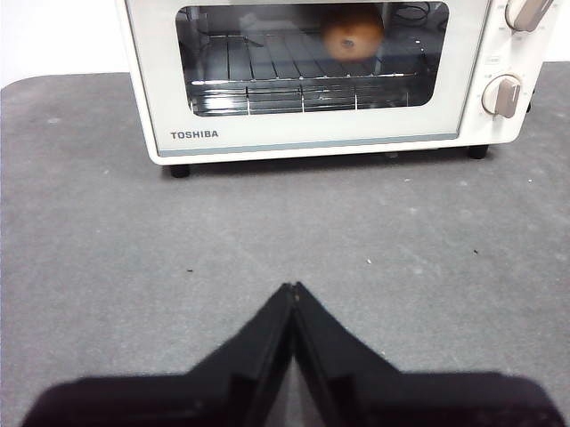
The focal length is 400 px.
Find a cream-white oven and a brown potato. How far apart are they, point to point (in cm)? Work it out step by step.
Cream-white oven: pixel (385, 92), depth ≈ 37.3 cm
Brown potato: pixel (341, 37), depth ≈ 34.1 cm
Gap in the image plane ≈ 5.7 cm
Depth gap = 37.3 - 34.1 = 3.2 cm
Straight-line distance = √(gap in the image plane² + depth gap²) = √(5.7² + 3.2²) = 6.5 cm
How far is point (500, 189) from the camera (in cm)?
38.9
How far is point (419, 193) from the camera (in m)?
0.383
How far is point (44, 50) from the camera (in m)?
0.678
